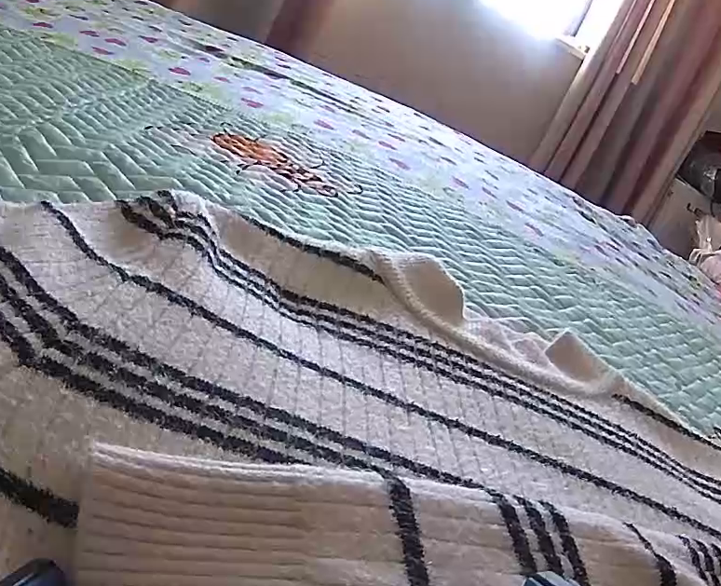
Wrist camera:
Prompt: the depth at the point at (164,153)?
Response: 15.7 inches

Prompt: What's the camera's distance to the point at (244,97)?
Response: 29.3 inches

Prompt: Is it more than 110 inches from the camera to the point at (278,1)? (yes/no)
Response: no

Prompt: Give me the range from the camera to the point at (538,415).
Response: 11.0 inches

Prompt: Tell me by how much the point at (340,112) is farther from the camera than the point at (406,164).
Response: 5.6 inches

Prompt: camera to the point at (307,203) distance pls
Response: 17.3 inches

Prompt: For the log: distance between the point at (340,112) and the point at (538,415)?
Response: 28.6 inches

